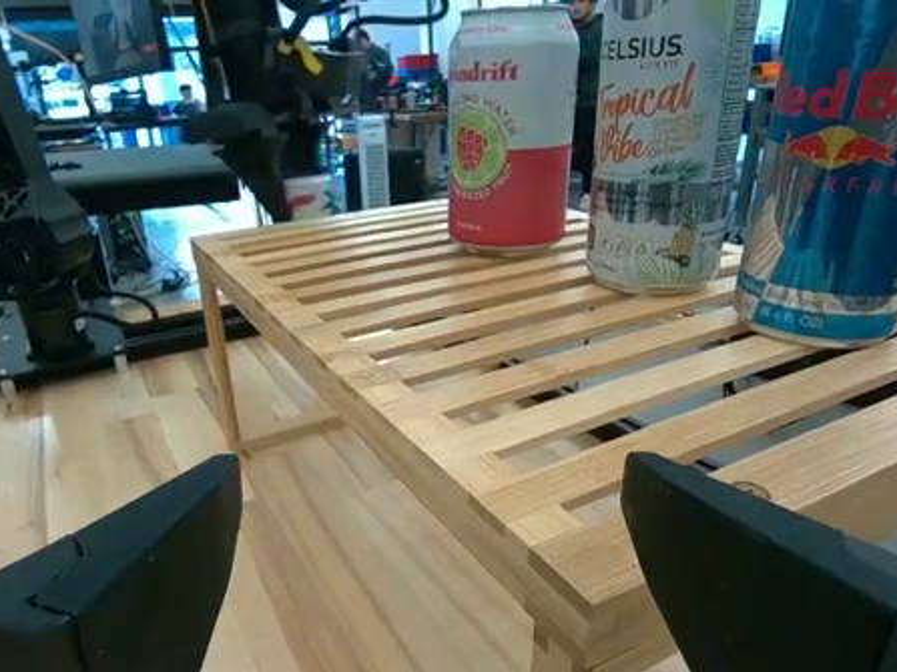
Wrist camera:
Prompt: If the pale Celsius should be pushed toward the blue Red Bull, do the fingers go on its left or right side in the camera image?
Response: left

Prompt: If the camera image is displayed rotated a half-turn, which side, right or left, would the pale Celsius be on relative to the blue Red Bull?
Response: right

